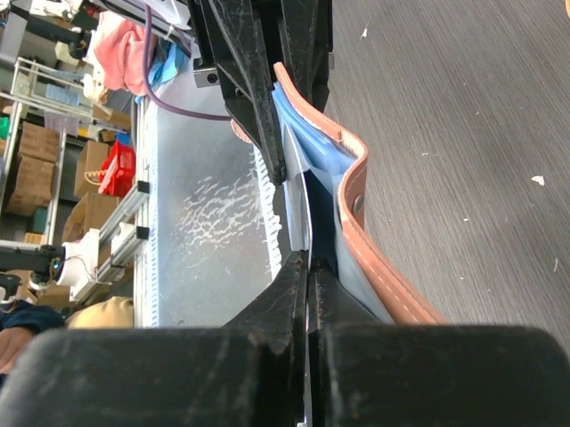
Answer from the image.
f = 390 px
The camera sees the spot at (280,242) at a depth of 0.495 m.
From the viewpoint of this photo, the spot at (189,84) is 0.844 m away.
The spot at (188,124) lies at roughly 0.801 m from the camera.
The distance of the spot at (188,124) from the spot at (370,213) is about 0.525 m.
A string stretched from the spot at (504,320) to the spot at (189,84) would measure 0.765 m.
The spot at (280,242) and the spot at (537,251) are 0.297 m apart.
